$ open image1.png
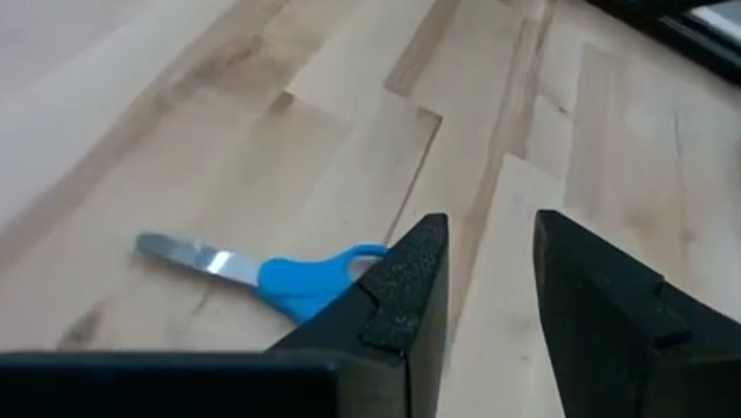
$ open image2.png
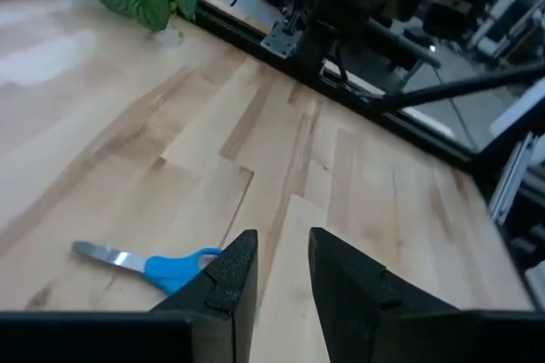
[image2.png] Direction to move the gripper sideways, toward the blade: left.
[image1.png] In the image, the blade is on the left.
